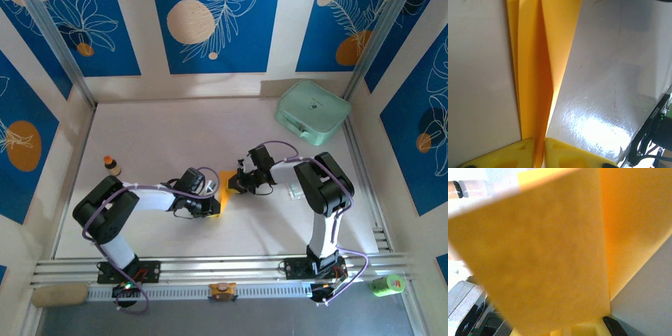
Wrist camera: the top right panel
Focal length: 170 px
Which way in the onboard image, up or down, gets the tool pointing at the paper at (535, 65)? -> up
